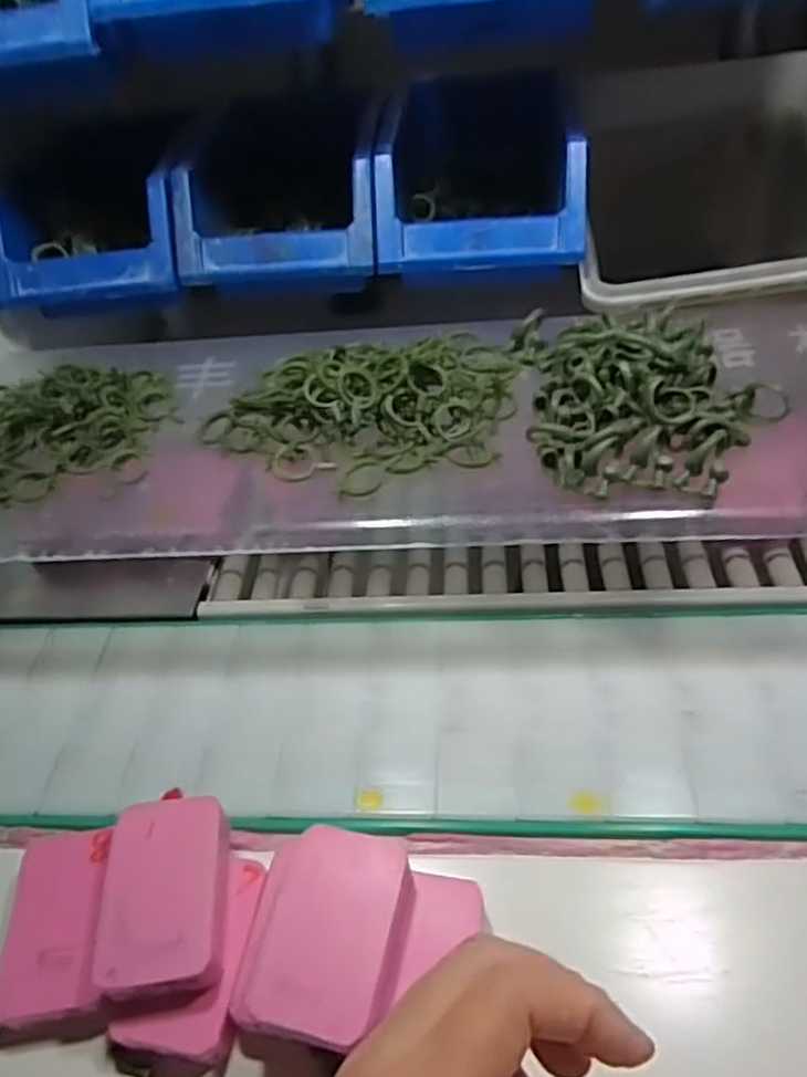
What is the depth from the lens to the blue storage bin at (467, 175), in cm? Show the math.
Edges: (373, 174), (588, 174)
True size across the view ≈ 13.9 cm
Size in pixels = 588 - 373 = 215 px
Focal length ≈ 760 px
Depth = focal length · true size / size in pixels = 760 · 13.9 / 215 = 49.1 cm
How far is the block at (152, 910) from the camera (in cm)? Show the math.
Edges: (168, 799), (155, 994)
True size across the view ≈ 8.0 cm
Size in pixels = √((168 - 155)² + (994 - 799)²) = 195 px
Depth = focal length · true size / size in pixels = 760 · 8.0 / 195 = 31.2 cm
